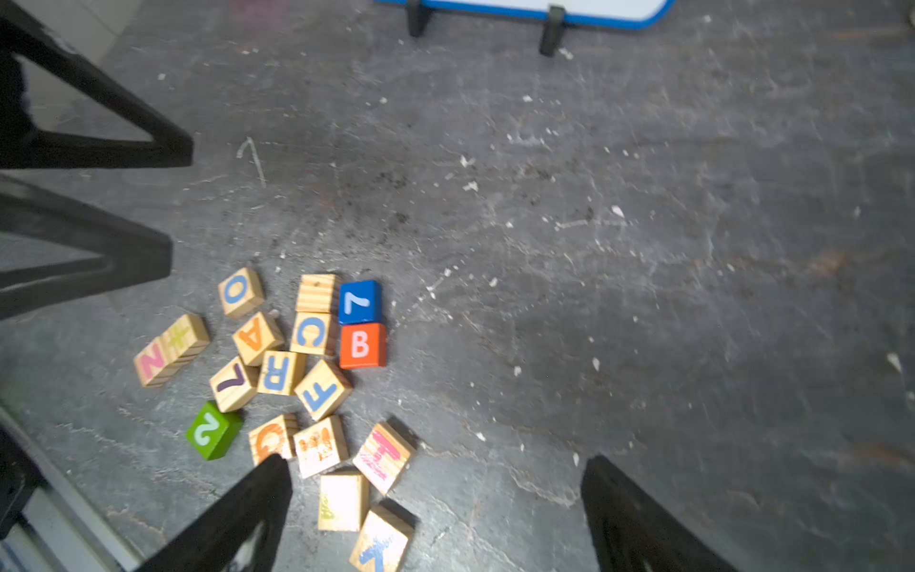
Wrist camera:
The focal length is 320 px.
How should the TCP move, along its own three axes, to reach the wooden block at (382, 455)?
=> left by 3.9 cm, down by 9.9 cm and forward by 7.9 cm
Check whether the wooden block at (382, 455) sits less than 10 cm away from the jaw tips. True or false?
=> false
